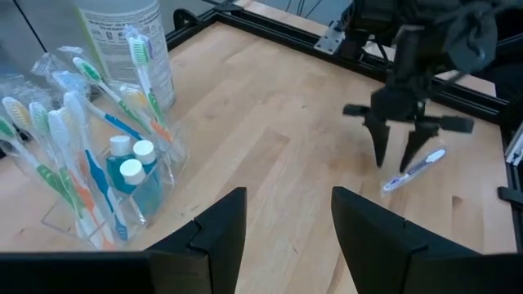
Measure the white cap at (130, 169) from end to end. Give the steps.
Physical size ≈ 2.9 cm
Edge pixels: (126, 160), (138, 183)
Size in pixels = √((138 - 126)² + (183 - 160)²) = 26 px
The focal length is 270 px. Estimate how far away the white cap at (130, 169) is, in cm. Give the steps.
Depth = focal length · physical size / size in pixels = 270 · 2.9 / 26 = 30.1 cm
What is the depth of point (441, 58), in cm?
30.9
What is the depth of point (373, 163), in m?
0.46
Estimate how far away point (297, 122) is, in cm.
50.0
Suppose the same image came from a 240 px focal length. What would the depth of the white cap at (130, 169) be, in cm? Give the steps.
Depth = focal length · physical size / size in pixels = 240 · 2.9 / 26 = 26.8 cm
